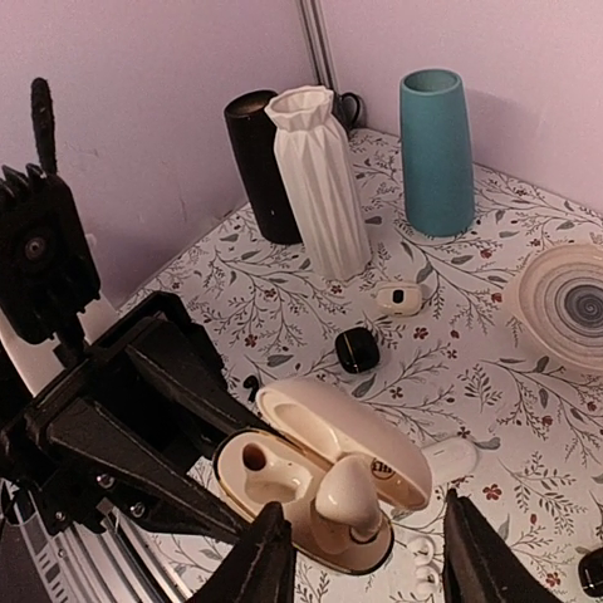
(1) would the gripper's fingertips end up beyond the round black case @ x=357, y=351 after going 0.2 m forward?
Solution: nope
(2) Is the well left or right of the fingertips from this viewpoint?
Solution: left
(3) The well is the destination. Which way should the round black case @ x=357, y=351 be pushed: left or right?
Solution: left
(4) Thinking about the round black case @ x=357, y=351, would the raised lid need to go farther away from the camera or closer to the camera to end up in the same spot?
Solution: farther
